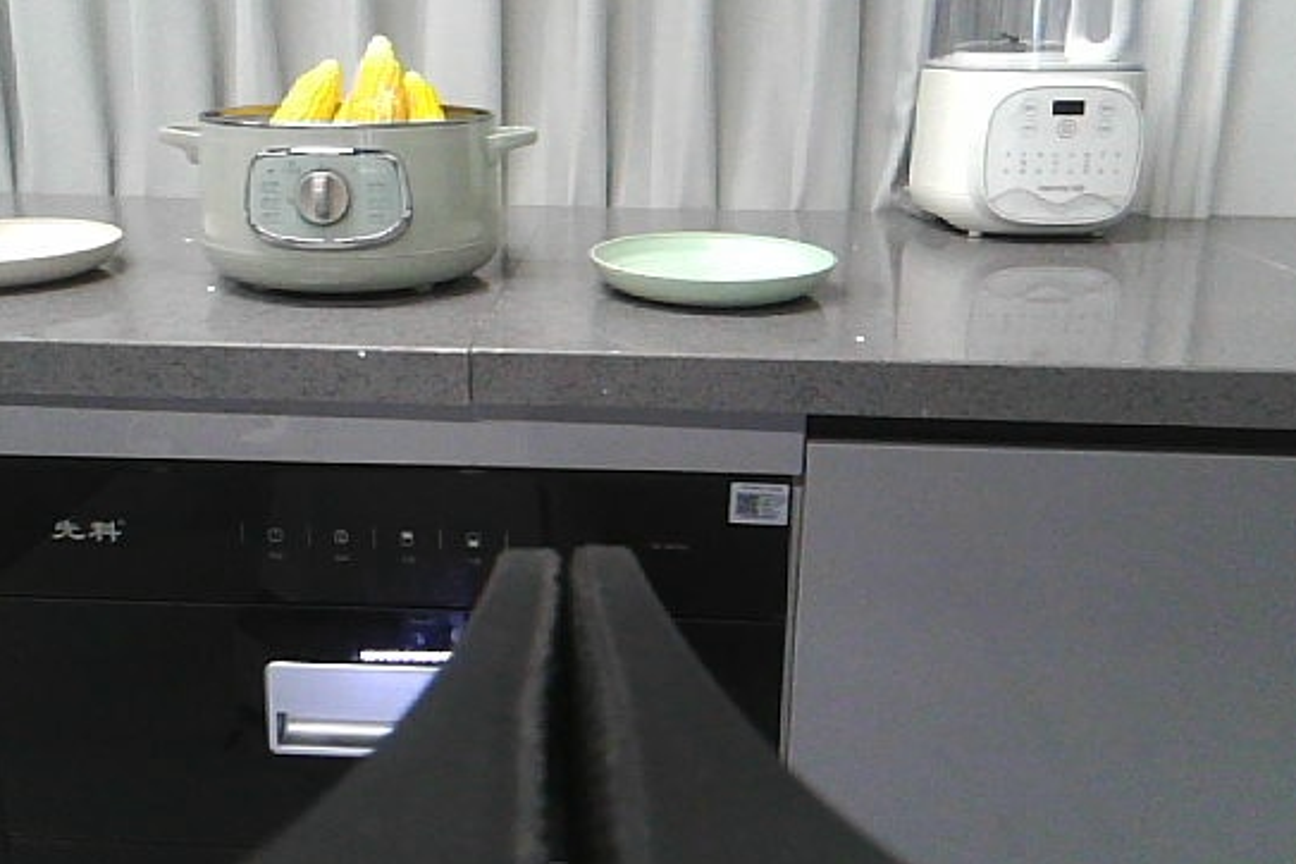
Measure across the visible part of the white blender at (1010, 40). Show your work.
True span ≈ 21.0 cm
Edges: (928, 36), (1138, 48)
Span in pixels = √((1138 - 928)² + (48 - 36)²) = 210 px
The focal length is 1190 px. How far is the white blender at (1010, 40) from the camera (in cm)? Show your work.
Distance from the camera = focal length · true span / span in pixels = 1190 · 21.0 / 210 = 119.0 cm
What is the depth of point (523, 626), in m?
0.10
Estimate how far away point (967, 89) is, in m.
1.17
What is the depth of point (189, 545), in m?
0.85
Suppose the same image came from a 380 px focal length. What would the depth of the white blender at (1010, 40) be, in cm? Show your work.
Distance from the camera = focal length · true span / span in pixels = 380 · 21.0 / 210 = 38.0 cm
